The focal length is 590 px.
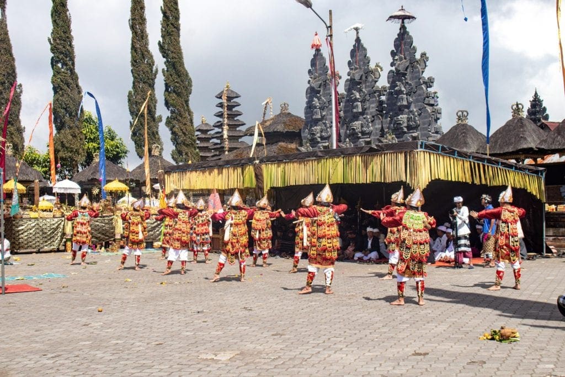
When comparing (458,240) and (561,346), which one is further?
(458,240)

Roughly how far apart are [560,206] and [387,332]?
719 inches

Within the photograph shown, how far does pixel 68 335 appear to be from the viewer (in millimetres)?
8281

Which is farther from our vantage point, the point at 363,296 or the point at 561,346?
the point at 363,296

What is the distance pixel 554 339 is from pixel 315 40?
31.1 m

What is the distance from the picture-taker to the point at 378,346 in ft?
23.5

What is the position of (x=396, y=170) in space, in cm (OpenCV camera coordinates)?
(298, -48, 1540)

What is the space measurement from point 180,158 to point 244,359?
40.1 meters

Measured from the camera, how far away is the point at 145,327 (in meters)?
8.78

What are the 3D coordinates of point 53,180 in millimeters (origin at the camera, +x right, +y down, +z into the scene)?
(-10236, -346, 26344)

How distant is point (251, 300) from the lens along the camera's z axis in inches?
433

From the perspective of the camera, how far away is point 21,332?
860 centimetres

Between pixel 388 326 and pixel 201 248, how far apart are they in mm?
13916

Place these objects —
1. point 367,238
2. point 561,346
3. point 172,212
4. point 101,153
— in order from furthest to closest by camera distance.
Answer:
point 101,153
point 367,238
point 172,212
point 561,346

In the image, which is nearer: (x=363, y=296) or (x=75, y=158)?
(x=363, y=296)

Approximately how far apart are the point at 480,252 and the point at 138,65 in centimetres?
3304

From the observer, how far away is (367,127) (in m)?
38.7

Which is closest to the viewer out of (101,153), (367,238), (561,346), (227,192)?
(561,346)

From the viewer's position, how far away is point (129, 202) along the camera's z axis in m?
30.0

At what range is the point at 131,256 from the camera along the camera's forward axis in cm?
2208

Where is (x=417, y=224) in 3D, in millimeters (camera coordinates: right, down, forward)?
(2328, 626, 10117)

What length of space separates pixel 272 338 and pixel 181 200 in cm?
871

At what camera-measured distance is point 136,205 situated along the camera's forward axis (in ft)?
55.7
